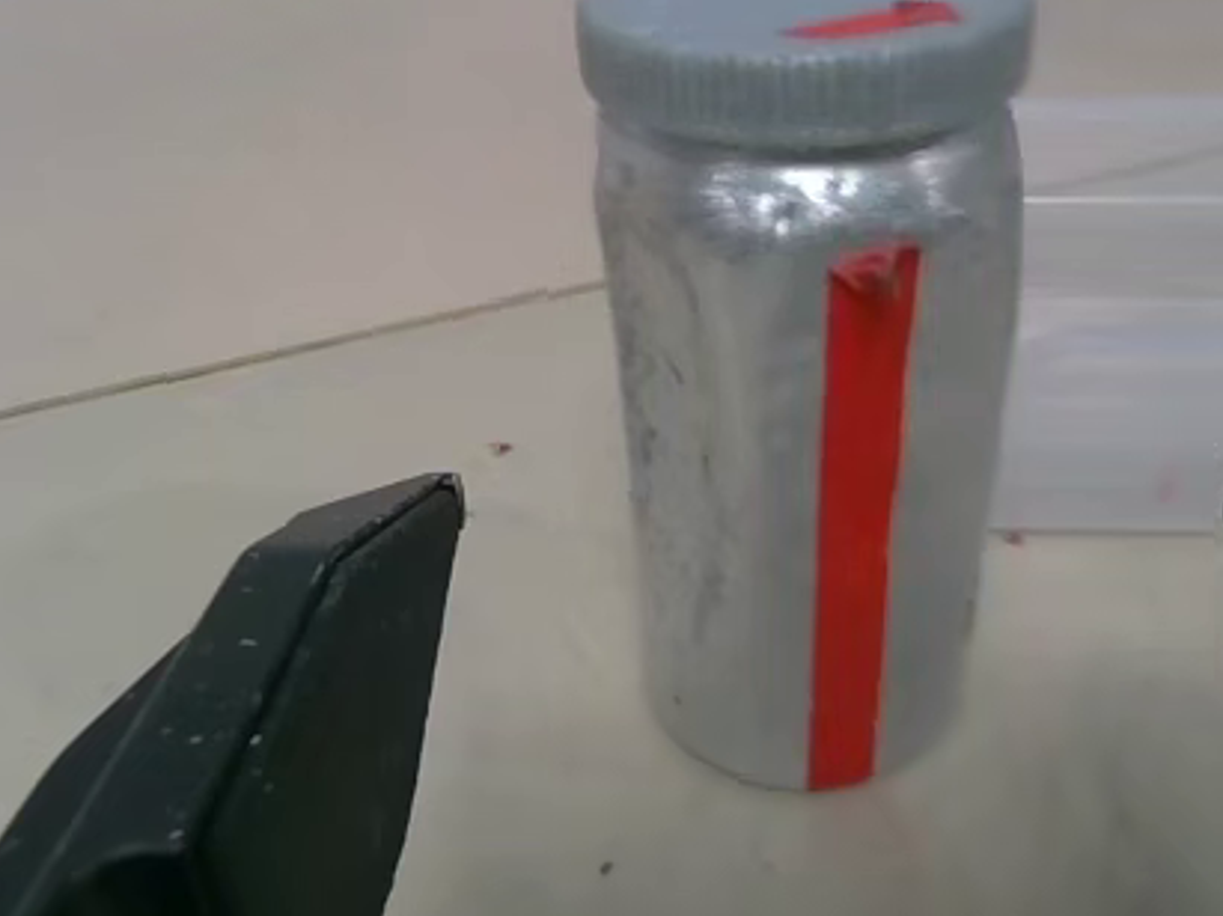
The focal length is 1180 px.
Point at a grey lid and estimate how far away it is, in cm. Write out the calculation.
Pixel: (727, 40)
Opposite edges: (578, 40), (1031, 40)
Span in pixels = 1031 - 578 = 453 px
True span ≈ 4.7 cm
Depth = focal length × true span / span in pixels = 1180 × 4.7 / 453 = 12.2 cm
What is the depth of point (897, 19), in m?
0.117
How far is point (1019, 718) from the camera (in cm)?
18.1
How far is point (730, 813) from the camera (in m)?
0.170
